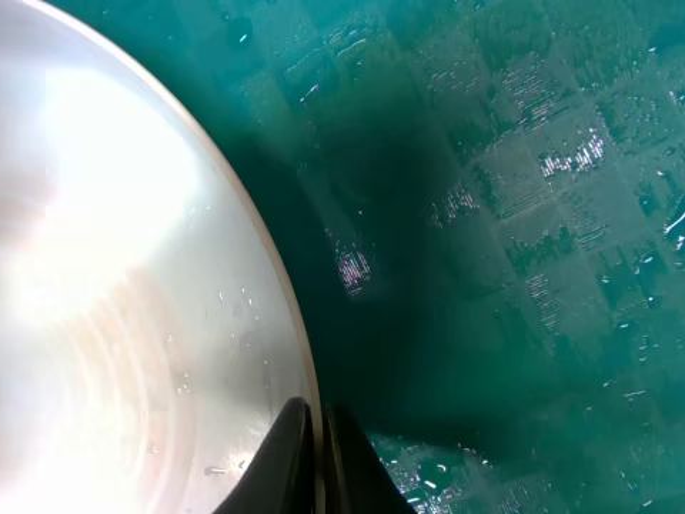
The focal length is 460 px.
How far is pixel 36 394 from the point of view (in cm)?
11.4

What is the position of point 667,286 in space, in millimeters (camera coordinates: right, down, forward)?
(63, 6, 93)

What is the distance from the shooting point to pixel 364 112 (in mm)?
96

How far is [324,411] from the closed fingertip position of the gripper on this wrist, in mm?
10

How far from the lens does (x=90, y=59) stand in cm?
10.0

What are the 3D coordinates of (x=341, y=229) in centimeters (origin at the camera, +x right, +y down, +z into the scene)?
(0.0, -0.6, 10.0)

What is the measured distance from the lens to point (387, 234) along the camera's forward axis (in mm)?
99

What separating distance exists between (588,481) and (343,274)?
6.8 centimetres

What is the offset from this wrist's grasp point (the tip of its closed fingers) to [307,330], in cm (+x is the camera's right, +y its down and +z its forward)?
(-0.2, -1.8, 0.9)

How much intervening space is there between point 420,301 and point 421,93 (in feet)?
0.14

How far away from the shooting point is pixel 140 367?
10.8 centimetres

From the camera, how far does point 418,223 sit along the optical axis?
98mm

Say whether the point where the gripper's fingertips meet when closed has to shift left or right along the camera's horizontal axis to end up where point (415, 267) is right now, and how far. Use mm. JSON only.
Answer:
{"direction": "right", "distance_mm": 21}

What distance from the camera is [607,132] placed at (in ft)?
0.30

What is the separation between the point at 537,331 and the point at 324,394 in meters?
0.05

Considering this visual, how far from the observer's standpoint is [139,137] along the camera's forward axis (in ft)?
0.33

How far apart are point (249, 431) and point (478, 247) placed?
64 mm

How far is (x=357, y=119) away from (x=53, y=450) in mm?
112

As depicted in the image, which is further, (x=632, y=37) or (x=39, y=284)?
(x=39, y=284)

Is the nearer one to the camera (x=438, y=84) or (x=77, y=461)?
(x=438, y=84)

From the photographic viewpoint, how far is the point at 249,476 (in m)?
0.06

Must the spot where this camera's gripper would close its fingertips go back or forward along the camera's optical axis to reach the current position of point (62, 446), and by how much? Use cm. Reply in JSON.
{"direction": "forward", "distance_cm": 1.9}

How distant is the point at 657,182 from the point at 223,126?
8.8 centimetres

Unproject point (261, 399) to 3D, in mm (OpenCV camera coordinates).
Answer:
(-18, 31, 102)
